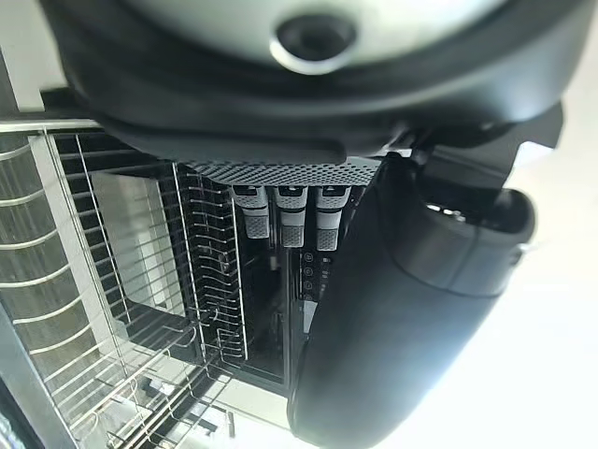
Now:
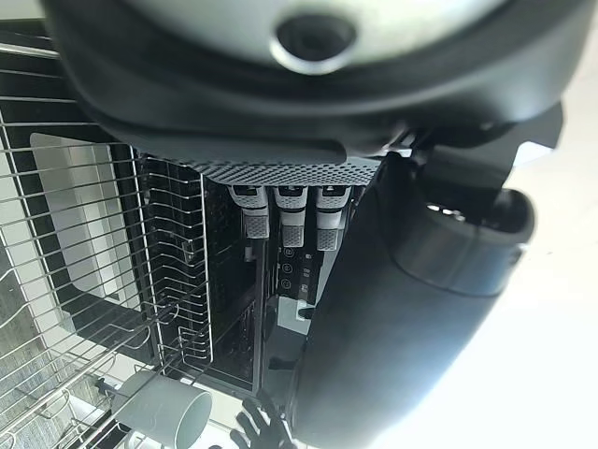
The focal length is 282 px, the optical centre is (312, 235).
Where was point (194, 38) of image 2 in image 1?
on the gripper
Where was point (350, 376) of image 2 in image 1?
on the gripper
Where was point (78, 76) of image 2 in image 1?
on the gripper
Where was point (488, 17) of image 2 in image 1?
on the gripper
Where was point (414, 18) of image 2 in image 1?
on the gripper
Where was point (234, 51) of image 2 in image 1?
on the gripper
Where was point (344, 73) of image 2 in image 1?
on the gripper
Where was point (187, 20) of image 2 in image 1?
on the gripper
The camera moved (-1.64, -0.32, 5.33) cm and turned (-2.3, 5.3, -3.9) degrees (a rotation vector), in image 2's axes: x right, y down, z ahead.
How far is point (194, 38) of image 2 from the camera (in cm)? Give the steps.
Same point in image 1: it moves with the camera, so can't triangulate
Estimated depth ~ 4.2 cm
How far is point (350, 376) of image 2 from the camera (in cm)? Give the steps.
Same point in image 1: it moves with the camera, so can't triangulate
Estimated depth ~ 6.8 cm
